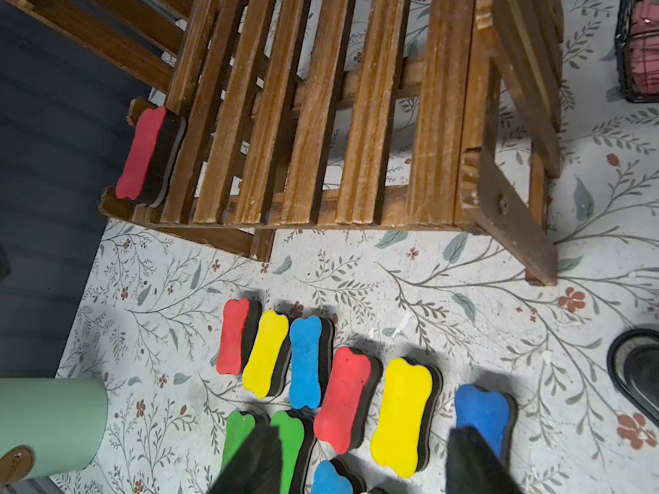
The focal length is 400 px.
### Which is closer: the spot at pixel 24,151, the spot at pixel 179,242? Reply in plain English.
From the camera's viewpoint, the closer of the spot at pixel 24,151 and the spot at pixel 179,242 is the spot at pixel 179,242.

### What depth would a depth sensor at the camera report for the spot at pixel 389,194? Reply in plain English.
The distance between the lens and the spot at pixel 389,194 is 0.198 meters.

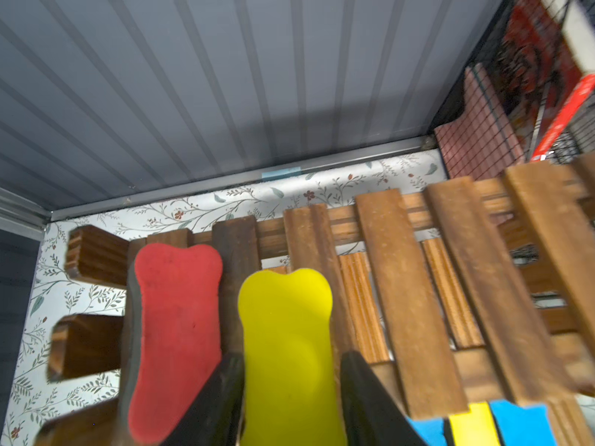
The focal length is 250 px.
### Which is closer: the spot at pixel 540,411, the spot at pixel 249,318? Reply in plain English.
From the camera's viewpoint, the closer of the spot at pixel 540,411 and the spot at pixel 249,318 is the spot at pixel 249,318.

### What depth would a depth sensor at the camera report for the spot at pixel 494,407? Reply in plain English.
The distance between the lens and the spot at pixel 494,407 is 0.183 meters.

